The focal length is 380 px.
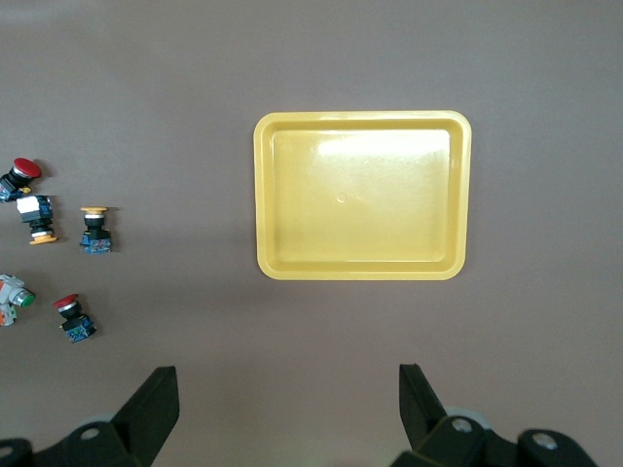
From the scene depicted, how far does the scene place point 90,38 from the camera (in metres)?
0.597

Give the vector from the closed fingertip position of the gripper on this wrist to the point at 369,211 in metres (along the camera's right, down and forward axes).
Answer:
(0.102, -0.098, 0.454)

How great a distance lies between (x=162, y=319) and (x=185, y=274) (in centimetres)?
9.5

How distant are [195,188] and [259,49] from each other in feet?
0.802

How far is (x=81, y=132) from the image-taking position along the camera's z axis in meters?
0.621

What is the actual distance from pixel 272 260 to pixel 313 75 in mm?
302

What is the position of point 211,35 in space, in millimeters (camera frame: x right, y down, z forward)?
(-160, -314, 587)

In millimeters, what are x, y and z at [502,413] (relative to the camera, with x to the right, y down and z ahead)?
(333, 314, 659)

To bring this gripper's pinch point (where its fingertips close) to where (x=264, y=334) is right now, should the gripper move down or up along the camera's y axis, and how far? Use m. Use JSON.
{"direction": "down", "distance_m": 0.114}

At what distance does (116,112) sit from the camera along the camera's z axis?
24.15 inches

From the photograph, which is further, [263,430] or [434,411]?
[263,430]

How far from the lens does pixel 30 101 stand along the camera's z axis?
2.025ft

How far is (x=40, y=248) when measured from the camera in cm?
65.7

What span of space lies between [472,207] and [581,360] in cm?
32.8

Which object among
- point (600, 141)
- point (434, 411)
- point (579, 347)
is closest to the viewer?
point (434, 411)

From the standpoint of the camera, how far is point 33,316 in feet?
2.225

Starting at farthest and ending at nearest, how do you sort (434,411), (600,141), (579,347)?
(579,347) > (600,141) > (434,411)

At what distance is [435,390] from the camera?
65.9cm

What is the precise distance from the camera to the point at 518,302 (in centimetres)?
62.6

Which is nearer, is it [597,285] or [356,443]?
[597,285]

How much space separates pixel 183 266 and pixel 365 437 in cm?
44.9

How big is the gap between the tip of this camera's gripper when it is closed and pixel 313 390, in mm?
552

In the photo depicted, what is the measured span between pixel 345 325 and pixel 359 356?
63mm

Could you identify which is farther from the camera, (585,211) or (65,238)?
(65,238)

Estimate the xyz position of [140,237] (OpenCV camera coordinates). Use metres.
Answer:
(-0.297, 0.005, 0.644)

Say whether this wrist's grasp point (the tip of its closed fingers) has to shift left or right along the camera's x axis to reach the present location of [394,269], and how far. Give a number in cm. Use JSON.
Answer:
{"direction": "right", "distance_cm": 14.3}

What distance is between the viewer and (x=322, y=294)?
0.642 m
